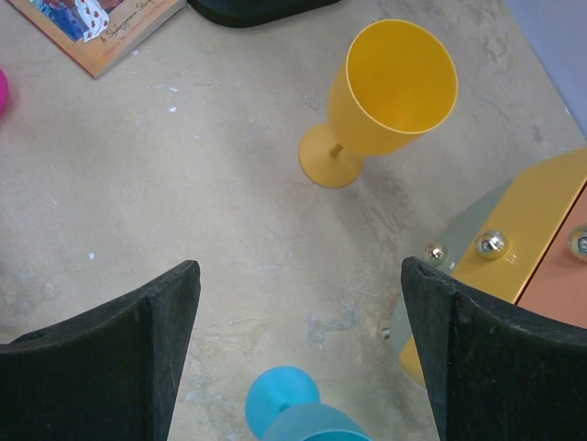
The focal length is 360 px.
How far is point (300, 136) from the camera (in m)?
0.398
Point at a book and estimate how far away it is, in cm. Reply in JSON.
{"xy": [96, 32], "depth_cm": 35.8}
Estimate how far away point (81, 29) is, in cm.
35.6
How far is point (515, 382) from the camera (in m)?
0.070
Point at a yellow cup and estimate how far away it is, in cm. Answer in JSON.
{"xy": [394, 92], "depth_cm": 29.8}
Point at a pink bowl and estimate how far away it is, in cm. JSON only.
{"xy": [5, 87], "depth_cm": 33.2}
